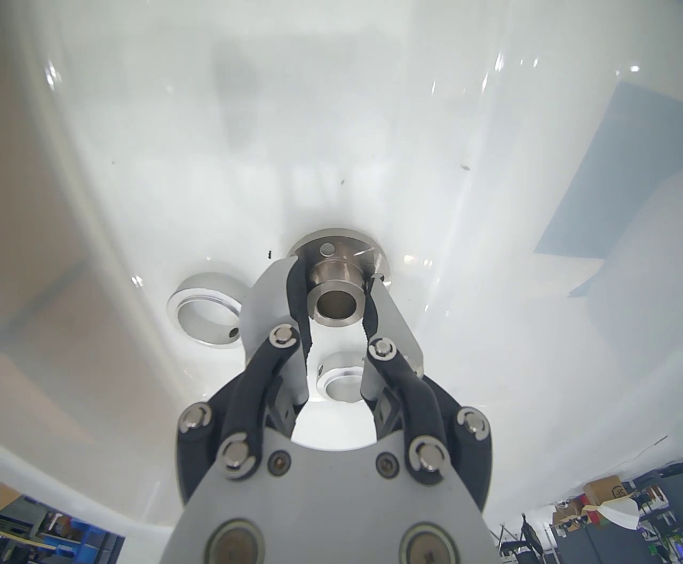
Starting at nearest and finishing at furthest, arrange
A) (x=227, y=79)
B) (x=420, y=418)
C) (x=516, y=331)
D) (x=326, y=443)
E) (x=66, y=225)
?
(x=420, y=418) → (x=227, y=79) → (x=66, y=225) → (x=516, y=331) → (x=326, y=443)

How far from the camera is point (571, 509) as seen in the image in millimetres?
2484

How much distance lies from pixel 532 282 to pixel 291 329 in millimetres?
145

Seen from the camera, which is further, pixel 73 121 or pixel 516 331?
pixel 516 331

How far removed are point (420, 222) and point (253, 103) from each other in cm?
8.9

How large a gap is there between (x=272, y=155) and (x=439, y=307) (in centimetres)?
12.6

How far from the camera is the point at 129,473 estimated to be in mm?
150

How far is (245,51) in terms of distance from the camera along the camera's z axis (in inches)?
3.40

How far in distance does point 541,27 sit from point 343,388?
0.218 metres

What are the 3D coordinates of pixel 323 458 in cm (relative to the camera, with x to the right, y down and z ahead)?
(-0.2, 4.1, 6.0)

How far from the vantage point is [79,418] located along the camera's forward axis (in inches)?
4.86

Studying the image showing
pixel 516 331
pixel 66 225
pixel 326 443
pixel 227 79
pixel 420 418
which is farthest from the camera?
pixel 326 443

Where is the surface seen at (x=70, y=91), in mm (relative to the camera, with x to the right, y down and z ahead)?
(-105, -77, 90)

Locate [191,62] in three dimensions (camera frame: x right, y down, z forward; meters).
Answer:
(-0.052, -0.081, 0.087)

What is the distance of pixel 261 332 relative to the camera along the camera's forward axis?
0.313 feet

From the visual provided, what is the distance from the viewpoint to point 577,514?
95.72 inches

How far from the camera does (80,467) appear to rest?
117 millimetres

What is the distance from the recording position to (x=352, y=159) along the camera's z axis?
0.356 ft

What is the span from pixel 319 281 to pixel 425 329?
0.091 metres

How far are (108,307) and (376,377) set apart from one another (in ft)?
0.506

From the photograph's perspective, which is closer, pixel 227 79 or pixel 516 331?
pixel 227 79

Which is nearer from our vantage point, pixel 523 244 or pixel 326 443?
pixel 523 244

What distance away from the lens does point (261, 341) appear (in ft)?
0.307
